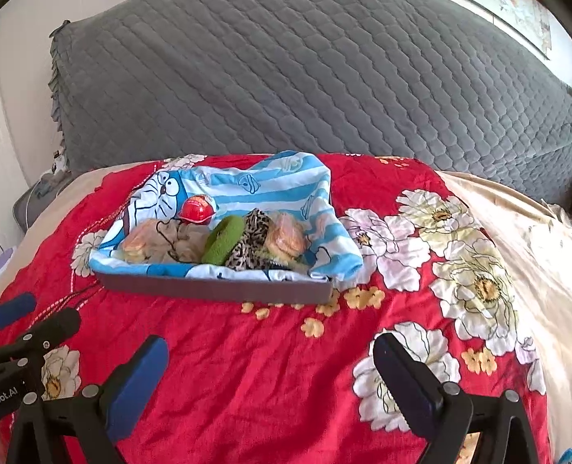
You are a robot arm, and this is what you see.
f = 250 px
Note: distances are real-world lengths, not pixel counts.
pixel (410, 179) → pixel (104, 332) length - 54.2 cm
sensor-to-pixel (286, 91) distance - 53.8 cm
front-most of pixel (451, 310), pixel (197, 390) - pixel (197, 390)
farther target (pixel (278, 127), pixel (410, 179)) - pixel (278, 127)
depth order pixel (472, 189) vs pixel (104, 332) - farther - pixel (472, 189)
